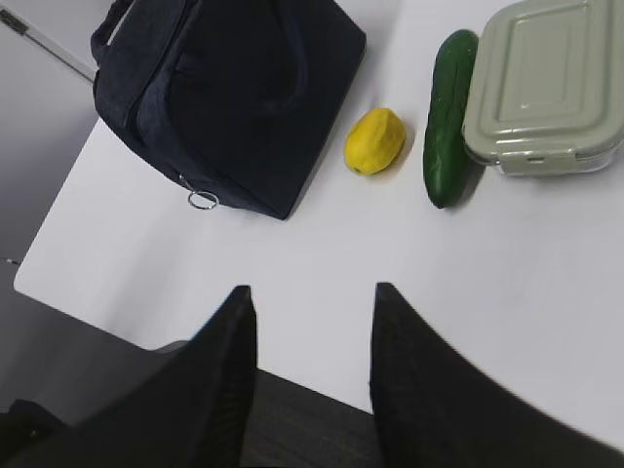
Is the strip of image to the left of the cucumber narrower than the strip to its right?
no
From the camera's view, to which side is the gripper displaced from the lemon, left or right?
left
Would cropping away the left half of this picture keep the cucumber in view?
yes
